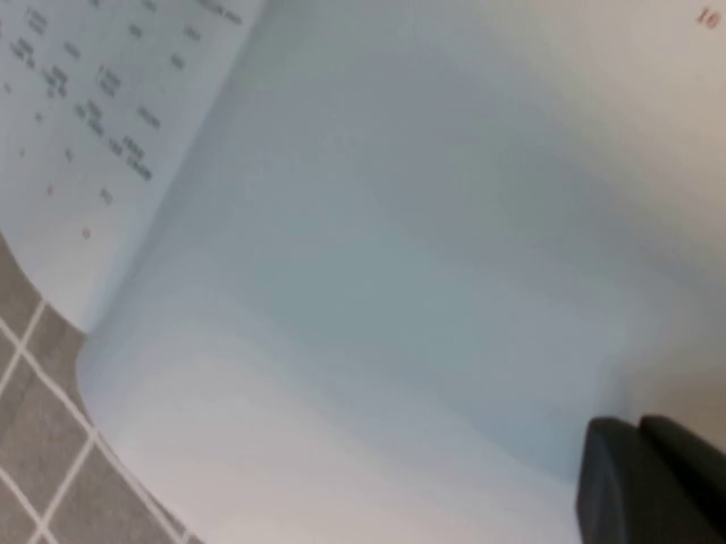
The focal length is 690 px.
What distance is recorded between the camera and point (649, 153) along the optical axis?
0.403 feet

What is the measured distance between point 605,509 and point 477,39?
9.1cm

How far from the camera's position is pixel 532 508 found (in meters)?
0.130

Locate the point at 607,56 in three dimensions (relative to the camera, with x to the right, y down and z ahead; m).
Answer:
(0.045, -0.042, 0.126)

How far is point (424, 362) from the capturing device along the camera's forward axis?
14.1cm

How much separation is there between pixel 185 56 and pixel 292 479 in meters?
0.109

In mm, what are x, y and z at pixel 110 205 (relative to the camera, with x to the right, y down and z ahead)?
(-69, -22, 190)

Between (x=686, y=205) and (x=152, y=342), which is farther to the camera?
(x=152, y=342)

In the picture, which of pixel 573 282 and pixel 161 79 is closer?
pixel 573 282

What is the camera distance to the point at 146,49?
184 millimetres

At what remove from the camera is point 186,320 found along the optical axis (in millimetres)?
171

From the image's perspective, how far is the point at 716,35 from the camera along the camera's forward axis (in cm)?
11.8

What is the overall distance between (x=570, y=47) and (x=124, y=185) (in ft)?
0.392

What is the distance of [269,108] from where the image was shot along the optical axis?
16.3 cm

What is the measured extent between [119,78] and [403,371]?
0.115m

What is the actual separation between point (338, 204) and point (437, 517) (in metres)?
0.069

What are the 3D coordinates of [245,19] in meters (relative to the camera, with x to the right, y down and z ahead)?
(-0.028, -0.065, 0.169)

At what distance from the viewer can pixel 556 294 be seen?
5.10 inches

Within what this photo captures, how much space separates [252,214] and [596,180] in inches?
3.08

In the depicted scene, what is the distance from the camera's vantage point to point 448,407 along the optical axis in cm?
13.8
